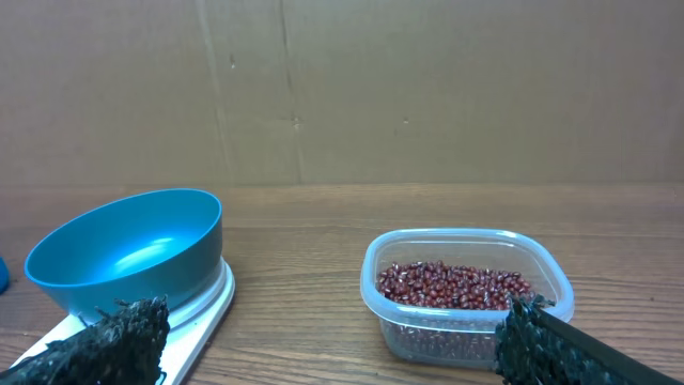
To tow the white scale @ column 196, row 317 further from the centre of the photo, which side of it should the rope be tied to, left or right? left
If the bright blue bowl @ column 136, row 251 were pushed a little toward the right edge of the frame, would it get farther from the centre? no
